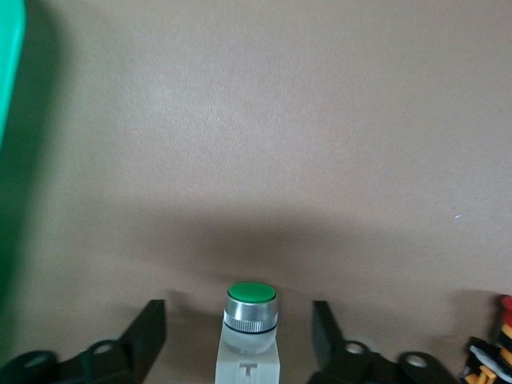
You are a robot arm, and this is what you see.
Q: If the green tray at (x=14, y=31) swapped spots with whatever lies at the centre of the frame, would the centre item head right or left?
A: Left.
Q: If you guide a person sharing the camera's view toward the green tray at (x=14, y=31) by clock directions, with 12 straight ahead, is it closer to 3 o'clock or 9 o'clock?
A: 9 o'clock.
